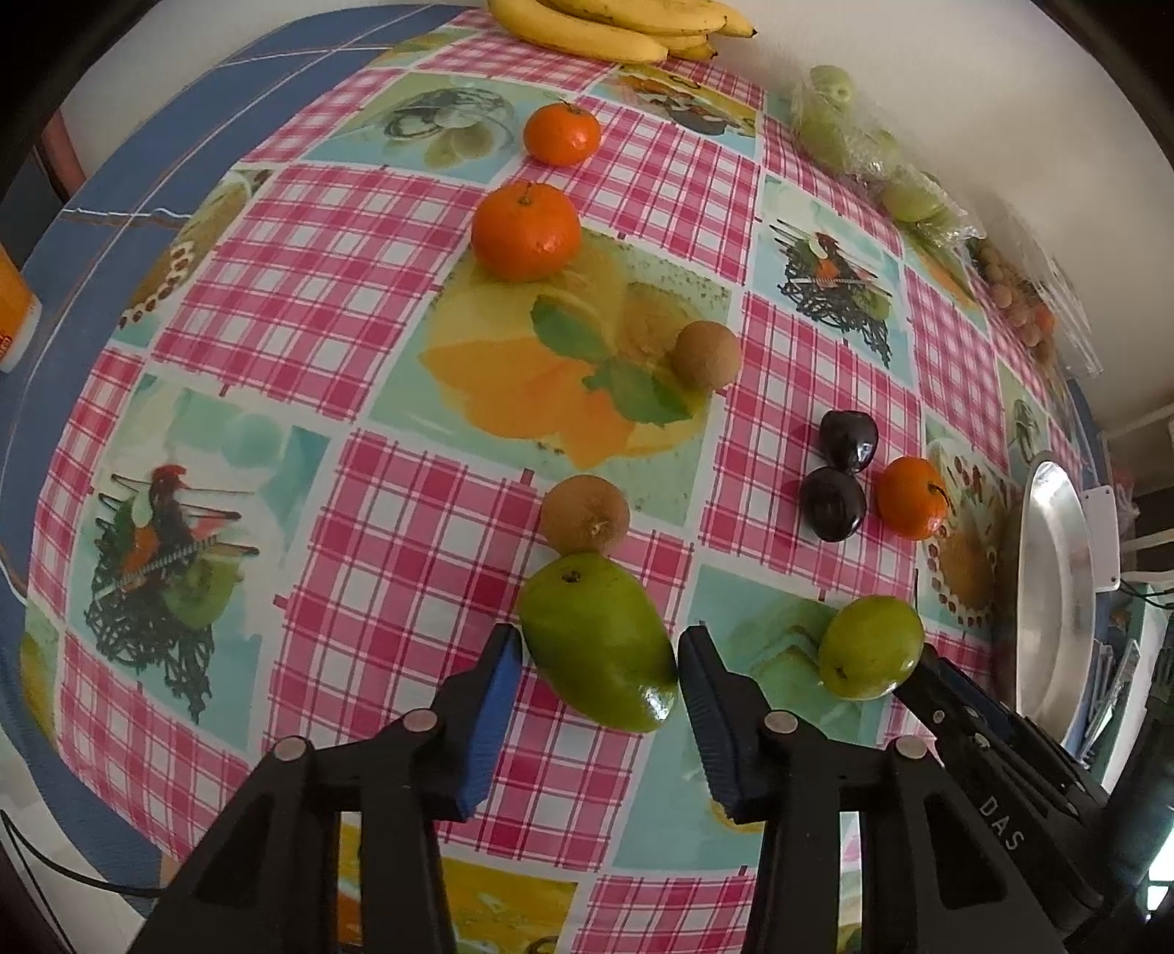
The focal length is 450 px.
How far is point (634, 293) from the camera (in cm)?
16.3
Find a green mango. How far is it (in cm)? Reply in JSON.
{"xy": [599, 652], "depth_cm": 10.1}
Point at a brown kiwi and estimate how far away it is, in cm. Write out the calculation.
Pixel: (585, 514)
Opposite edges: (539, 514), (630, 516)
Span in pixels = √((630 - 539)² + (516 - 514)²) = 91 px
True span ≈ 2.5 cm
Depth = focal length · true span / span in pixels = 450 · 2.5 / 91 = 12.4 cm
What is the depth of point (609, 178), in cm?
17.5
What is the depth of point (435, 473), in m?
0.133
